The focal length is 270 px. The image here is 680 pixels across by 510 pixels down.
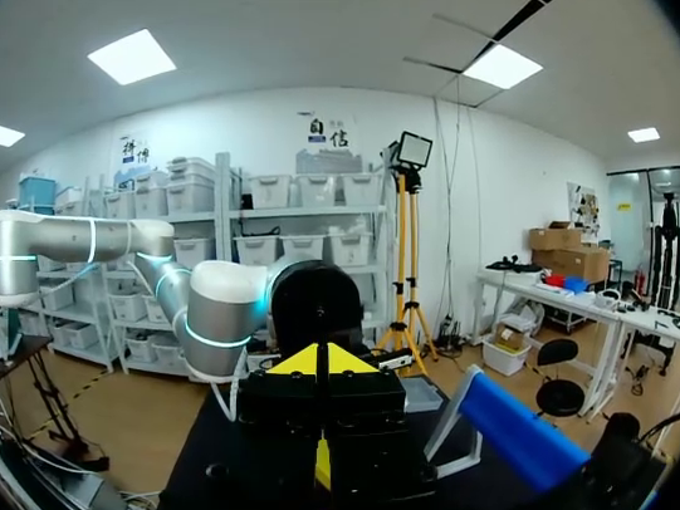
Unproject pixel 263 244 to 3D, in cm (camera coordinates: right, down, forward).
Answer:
(-50.2, -7.0, 169.2)

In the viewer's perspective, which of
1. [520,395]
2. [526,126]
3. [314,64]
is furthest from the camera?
[526,126]

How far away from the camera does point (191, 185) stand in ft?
5.34

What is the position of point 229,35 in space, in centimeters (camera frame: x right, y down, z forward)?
(-74.6, -153.8, 125.5)

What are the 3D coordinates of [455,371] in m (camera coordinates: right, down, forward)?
(1.032, 1.022, 2.025)

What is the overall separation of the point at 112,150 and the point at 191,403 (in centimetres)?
266.5

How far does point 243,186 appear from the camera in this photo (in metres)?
2.12

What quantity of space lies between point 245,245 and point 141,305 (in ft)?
3.77

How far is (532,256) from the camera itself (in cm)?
277.9

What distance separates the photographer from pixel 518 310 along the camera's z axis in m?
2.60

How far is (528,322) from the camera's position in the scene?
2.24 m

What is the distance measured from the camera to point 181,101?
2.00 m

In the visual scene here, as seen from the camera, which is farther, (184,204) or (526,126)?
(526,126)

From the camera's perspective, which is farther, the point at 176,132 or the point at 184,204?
the point at 176,132

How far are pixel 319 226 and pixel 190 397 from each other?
1.76 metres

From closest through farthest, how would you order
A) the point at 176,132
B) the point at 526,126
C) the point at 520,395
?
1. the point at 520,395
2. the point at 176,132
3. the point at 526,126

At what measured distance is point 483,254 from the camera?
2.65 metres

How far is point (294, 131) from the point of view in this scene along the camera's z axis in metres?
2.22

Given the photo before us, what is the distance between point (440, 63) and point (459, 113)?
2.923 ft

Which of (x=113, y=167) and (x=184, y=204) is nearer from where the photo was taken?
(x=184, y=204)

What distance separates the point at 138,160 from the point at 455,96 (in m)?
3.39

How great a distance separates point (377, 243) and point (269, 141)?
52.35 inches

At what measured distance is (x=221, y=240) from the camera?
5.607 ft
